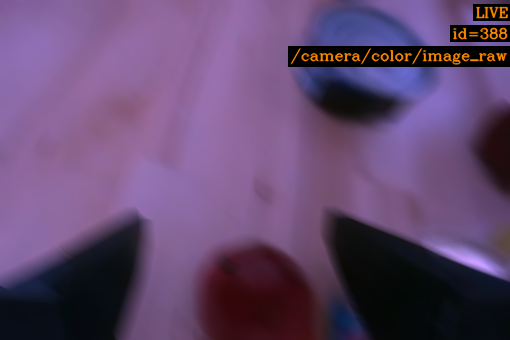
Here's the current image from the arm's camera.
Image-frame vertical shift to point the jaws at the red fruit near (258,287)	Down.
